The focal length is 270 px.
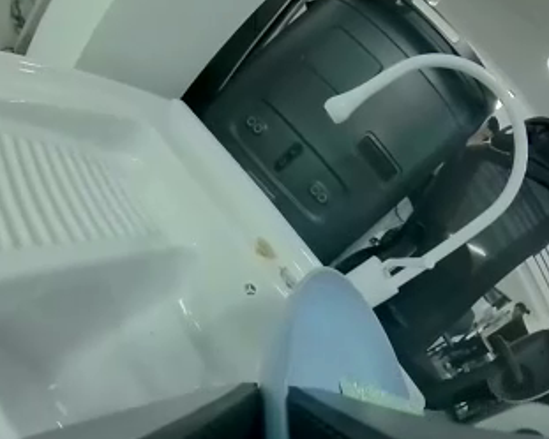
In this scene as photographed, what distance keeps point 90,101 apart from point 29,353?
29.0cm

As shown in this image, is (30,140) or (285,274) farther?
(285,274)

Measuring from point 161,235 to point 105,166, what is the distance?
0.379 ft

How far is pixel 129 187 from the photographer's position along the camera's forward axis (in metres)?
0.320

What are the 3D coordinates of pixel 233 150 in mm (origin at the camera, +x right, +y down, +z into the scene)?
(-104, -181, 690)

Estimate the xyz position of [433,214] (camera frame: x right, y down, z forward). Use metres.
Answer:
(0.476, -0.027, 0.742)

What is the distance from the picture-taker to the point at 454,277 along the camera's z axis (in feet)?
1.947

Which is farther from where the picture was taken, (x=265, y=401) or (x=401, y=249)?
(x=401, y=249)

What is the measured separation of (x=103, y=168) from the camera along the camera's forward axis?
297 mm

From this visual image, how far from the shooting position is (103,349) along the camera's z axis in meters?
0.236

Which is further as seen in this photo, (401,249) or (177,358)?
(401,249)

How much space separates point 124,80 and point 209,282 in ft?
1.206

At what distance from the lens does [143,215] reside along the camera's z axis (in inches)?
12.11

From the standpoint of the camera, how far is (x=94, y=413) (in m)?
0.186

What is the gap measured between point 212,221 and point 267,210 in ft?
0.342

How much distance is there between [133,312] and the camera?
28.6cm

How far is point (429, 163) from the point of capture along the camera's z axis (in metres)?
0.625

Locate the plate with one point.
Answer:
[325,342]
